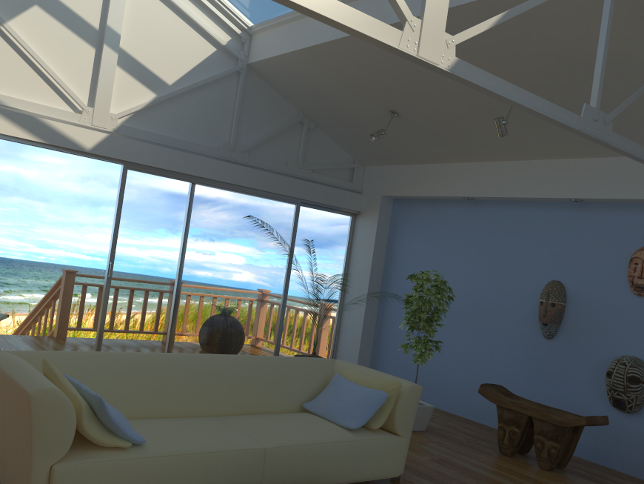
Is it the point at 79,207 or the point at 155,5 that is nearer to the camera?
the point at 155,5

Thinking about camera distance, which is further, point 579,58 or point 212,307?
point 212,307

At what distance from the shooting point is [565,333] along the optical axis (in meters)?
5.82

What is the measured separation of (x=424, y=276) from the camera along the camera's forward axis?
5495mm

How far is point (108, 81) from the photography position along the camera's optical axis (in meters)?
5.92

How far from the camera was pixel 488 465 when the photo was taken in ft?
16.2

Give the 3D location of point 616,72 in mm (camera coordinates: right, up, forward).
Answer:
(2034, 1168, 4539)

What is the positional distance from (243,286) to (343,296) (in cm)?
145

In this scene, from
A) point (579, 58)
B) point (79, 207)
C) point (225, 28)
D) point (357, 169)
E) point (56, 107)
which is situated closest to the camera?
point (579, 58)

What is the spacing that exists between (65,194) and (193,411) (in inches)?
364

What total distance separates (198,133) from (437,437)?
3.67m

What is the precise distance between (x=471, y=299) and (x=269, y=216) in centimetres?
231

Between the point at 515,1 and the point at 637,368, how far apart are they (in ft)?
9.79

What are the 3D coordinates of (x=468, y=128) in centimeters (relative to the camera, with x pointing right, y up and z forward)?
(136, 104, 607)

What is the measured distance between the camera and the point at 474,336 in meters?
6.58

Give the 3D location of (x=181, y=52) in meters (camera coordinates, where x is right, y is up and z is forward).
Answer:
(-1.36, 1.83, 6.40)

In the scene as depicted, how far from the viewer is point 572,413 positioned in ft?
16.8

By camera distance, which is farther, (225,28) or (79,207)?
(79,207)

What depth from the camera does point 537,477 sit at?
477 centimetres

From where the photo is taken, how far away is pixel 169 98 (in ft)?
20.8

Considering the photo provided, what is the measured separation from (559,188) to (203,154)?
3393 mm

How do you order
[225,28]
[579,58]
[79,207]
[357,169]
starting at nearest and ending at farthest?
[579,58], [225,28], [357,169], [79,207]

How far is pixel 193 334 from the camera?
6.64 metres
